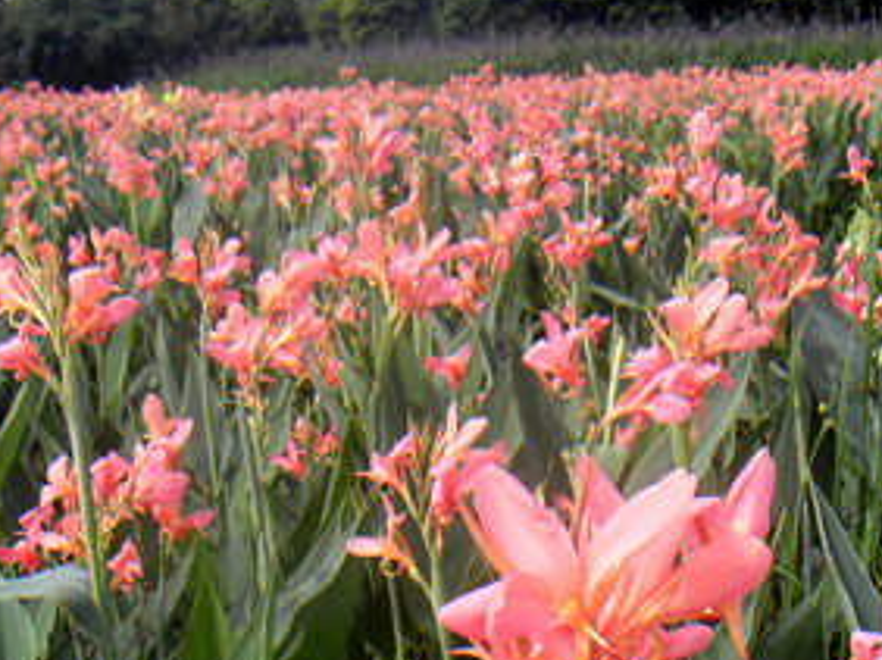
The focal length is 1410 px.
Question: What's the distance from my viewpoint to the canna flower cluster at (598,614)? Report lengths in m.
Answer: 0.611 m

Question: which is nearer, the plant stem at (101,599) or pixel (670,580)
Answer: pixel (670,580)

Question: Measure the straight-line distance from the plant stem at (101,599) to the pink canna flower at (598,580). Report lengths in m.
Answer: 0.567 m

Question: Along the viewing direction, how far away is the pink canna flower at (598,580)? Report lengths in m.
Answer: 0.604 m

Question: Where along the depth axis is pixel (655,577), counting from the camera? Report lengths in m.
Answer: 0.604 m

